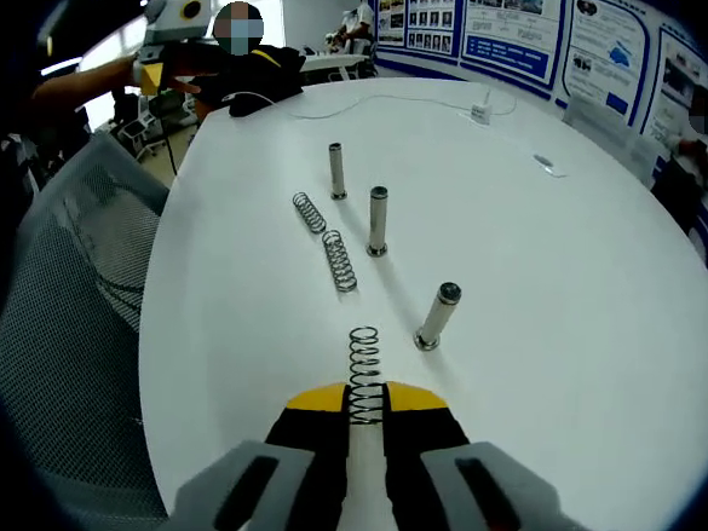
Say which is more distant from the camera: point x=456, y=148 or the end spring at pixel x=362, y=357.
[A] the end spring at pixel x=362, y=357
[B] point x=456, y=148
[B] point x=456, y=148

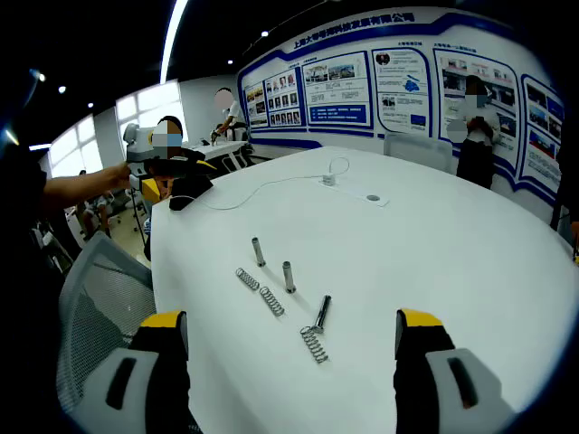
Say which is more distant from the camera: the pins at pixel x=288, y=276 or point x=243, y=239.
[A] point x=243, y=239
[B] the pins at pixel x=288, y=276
[A] point x=243, y=239

